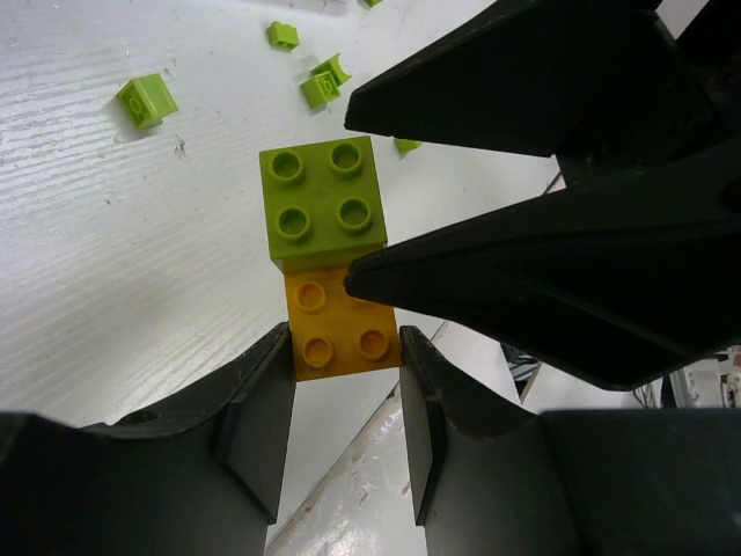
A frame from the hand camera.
the lime green brick at (320,185) width (real) - 0.031 m
grip width for the yellow-orange brick at (343,335) - 0.031 m
the lime green brick at (320,185) observed depth - 0.122 m
lens-to-yellow-orange brick at (343,335) distance - 0.132 m
